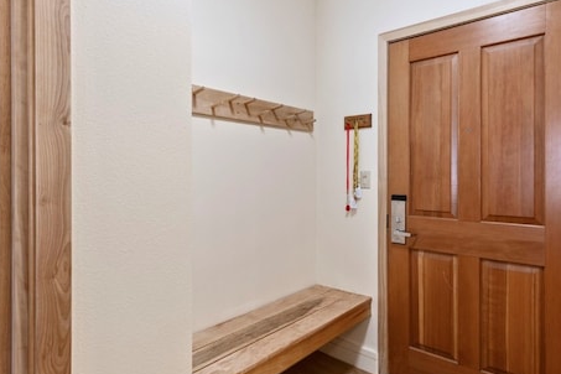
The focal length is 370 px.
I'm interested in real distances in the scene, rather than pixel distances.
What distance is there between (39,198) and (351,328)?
2030 millimetres

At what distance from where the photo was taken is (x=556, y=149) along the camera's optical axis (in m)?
1.65

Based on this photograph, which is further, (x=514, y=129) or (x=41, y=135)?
(x=514, y=129)

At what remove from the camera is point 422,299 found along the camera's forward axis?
213 cm

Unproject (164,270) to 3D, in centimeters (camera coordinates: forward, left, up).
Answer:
(105, 32, -23)

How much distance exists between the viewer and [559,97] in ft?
5.37

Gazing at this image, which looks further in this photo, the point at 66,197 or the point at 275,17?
the point at 275,17

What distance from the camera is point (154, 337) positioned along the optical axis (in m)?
1.03

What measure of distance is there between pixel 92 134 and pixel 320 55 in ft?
6.59

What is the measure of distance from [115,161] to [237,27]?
1429 mm

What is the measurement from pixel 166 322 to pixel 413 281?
1.58m

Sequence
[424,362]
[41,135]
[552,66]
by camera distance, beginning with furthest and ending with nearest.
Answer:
[424,362] → [552,66] → [41,135]

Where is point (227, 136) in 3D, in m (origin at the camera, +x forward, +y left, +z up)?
(2.04, 0.29, 0.28)

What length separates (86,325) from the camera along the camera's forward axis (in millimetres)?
899

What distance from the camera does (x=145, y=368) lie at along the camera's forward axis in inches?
40.1

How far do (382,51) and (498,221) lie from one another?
1.19 meters

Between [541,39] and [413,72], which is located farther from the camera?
[413,72]

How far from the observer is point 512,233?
1.80 metres

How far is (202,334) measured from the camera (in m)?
1.89

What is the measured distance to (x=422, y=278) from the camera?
6.97 ft

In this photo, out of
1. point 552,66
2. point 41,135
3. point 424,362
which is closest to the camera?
point 41,135

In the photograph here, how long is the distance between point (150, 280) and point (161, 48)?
0.63 meters

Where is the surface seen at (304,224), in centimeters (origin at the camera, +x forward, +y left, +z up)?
(255, -17, -26)
